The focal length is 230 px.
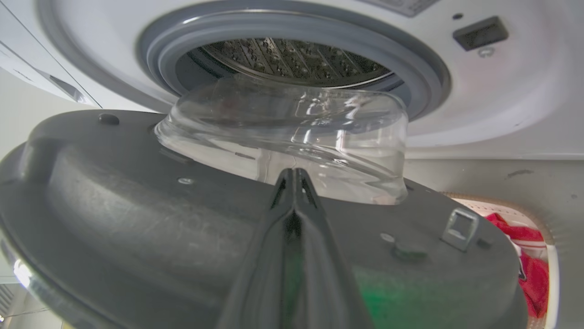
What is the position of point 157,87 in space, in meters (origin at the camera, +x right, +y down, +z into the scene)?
(-0.160, -0.091, 0.271)

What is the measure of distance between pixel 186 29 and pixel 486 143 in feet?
1.268

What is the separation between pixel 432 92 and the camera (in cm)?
20.5

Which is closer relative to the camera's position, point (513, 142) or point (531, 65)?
point (531, 65)

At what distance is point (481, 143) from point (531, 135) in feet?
0.217

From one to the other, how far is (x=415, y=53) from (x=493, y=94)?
9.2cm

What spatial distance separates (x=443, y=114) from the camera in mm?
246

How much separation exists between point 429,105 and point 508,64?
0.086 metres

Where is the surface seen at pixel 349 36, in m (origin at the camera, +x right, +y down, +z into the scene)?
(0.040, -0.083, 0.147)

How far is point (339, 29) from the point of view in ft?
0.469

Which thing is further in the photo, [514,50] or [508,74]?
[508,74]

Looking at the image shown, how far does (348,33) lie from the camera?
0.145 m

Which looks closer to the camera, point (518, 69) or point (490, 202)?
point (518, 69)

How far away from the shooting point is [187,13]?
0.141 meters

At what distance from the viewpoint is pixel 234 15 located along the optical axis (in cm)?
13.9

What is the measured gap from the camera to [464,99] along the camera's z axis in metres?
0.206

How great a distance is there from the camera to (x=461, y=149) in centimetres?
35.6
